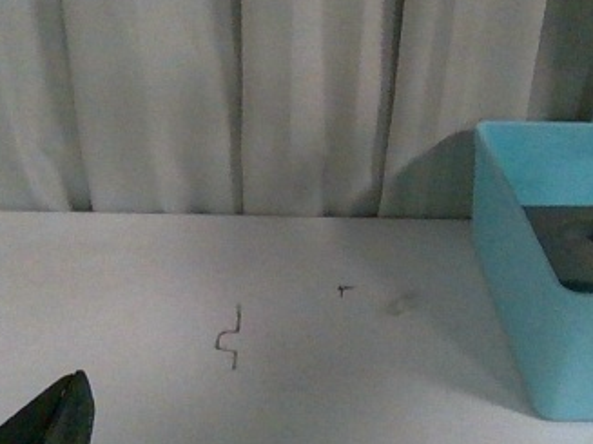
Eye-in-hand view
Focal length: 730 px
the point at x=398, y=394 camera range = 18.2 in
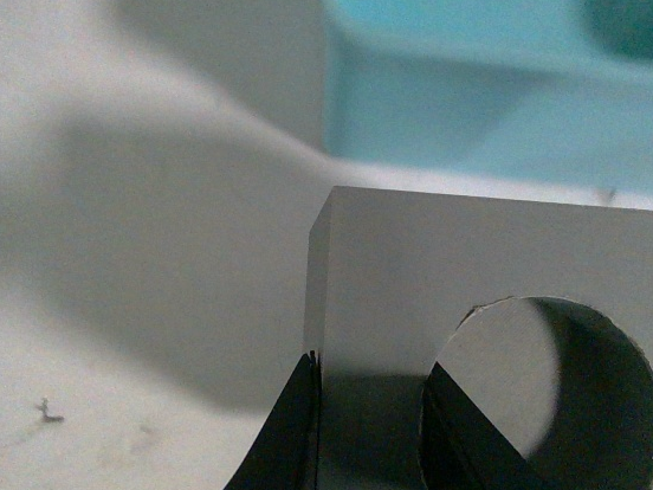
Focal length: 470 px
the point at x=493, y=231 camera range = 3.8 in
